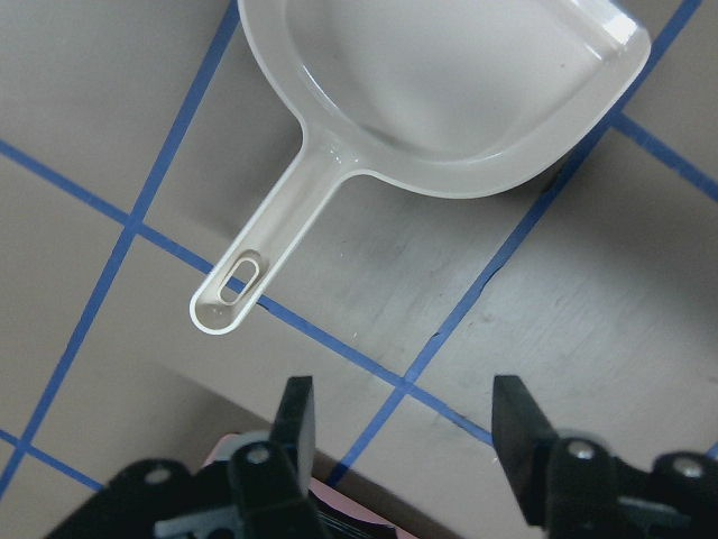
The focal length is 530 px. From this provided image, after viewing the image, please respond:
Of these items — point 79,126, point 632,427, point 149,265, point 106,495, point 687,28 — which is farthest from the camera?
point 632,427

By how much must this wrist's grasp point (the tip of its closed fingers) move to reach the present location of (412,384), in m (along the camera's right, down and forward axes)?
(0.023, 0.052, 0.251)

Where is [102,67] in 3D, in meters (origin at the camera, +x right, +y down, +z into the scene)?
(-0.175, -0.132, 0.344)

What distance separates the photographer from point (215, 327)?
13.14 inches

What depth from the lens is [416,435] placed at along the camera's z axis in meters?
0.424

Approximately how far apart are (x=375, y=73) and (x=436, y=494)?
33.7 cm

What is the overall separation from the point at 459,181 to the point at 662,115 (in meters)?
0.136

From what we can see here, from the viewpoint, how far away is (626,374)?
15.70 inches

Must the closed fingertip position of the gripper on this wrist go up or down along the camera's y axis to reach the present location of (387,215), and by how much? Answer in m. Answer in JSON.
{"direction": "up", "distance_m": 0.076}

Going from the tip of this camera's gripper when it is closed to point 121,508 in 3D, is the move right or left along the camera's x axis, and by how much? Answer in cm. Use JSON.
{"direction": "left", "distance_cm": 5.3}

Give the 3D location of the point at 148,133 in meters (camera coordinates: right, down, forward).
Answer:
(-0.149, -0.092, 0.357)

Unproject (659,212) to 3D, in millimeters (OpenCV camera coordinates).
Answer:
(199, -38, 358)

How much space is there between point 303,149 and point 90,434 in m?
0.304

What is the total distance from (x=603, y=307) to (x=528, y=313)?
0.053 meters

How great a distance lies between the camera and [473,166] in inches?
13.92

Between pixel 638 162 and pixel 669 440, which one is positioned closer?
pixel 638 162

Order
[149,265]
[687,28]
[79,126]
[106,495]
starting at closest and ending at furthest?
[106,495], [687,28], [79,126], [149,265]

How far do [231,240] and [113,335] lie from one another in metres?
0.126

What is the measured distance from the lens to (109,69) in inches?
13.56

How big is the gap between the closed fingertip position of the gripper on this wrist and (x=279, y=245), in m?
0.211

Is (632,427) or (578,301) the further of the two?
(632,427)

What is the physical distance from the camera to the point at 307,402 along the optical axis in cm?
13.4

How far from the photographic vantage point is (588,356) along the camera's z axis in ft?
1.298

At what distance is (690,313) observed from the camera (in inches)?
14.99

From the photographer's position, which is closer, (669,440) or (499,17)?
(499,17)

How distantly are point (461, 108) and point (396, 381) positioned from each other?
0.680 feet

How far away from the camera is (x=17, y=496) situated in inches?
18.32
